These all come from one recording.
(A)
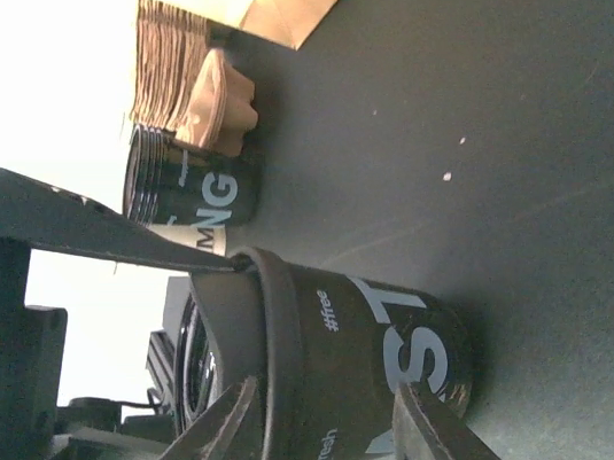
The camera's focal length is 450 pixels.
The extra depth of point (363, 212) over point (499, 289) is 92 mm.
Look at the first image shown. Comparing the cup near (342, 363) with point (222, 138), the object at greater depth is point (222, 138).
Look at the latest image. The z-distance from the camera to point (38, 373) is 172 mm.
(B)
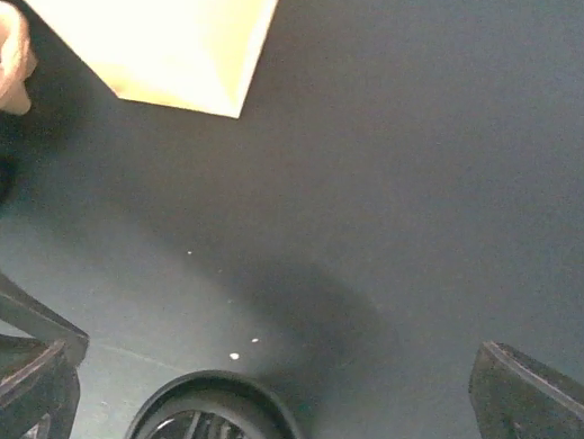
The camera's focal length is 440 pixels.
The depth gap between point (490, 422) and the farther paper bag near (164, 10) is 141 mm.
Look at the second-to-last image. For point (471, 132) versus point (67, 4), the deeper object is point (67, 4).
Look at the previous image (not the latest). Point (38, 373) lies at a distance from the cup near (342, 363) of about 122 mm.
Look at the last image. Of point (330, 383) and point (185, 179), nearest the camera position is point (330, 383).
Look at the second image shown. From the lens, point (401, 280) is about 293 mm away.
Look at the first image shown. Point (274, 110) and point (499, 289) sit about 297 mm from each other.
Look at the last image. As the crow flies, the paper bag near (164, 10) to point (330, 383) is 241 mm.
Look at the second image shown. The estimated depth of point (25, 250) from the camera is 337 mm.
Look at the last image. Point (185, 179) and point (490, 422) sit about 282 mm from each other.
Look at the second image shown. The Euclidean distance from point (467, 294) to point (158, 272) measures 211 mm.
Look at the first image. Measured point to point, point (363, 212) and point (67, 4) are 690 mm apart.
